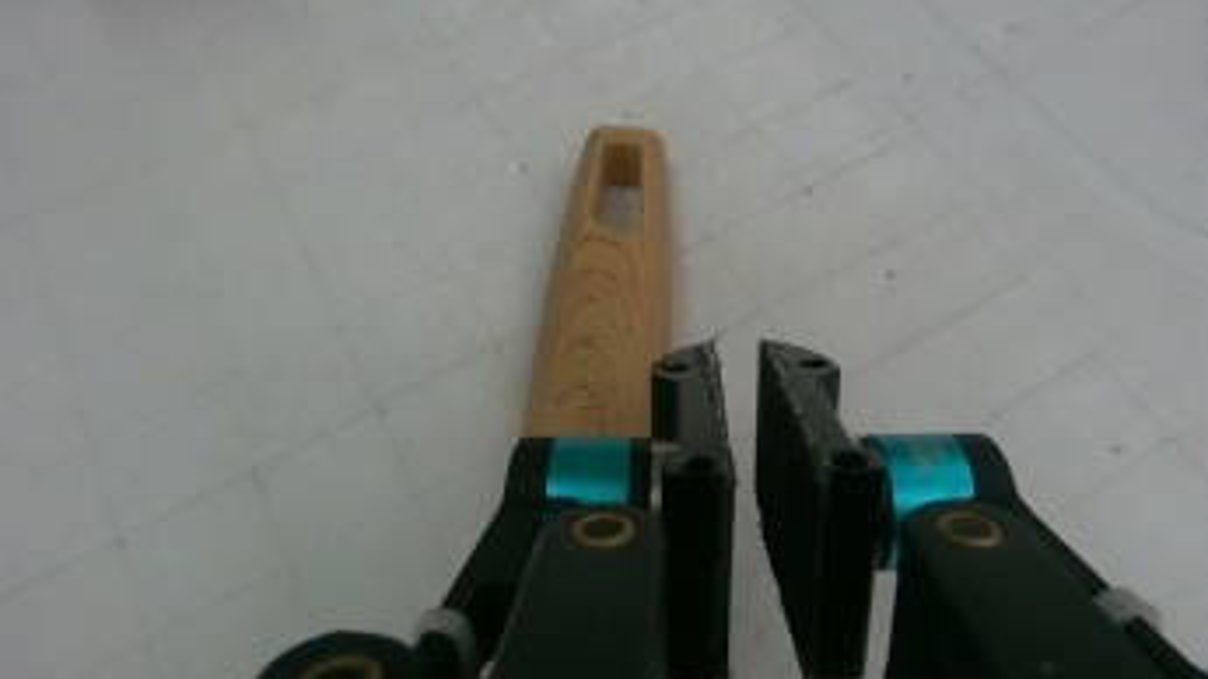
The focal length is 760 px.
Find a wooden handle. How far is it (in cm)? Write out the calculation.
Pixel: (611, 295)
Endpoints: (549, 276), (670, 298)
Span in the image = √((670 - 549)² + (298 - 276)²) = 123 px
Physical span ≈ 2.1 cm
Distance = focal length × physical span / span in the image = 760 × 2.1 / 123 = 13.0 cm
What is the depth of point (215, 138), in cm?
16.8
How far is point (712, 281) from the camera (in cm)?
14.9
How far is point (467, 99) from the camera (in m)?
0.170
